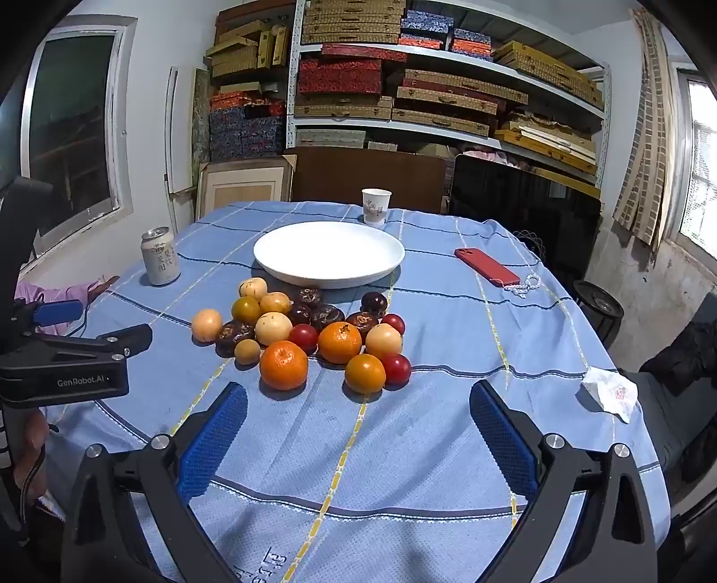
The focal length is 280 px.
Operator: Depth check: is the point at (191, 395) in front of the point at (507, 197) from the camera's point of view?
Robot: Yep
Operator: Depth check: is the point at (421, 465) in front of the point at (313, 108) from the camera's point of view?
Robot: Yep
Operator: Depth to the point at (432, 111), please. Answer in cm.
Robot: 117.0cm
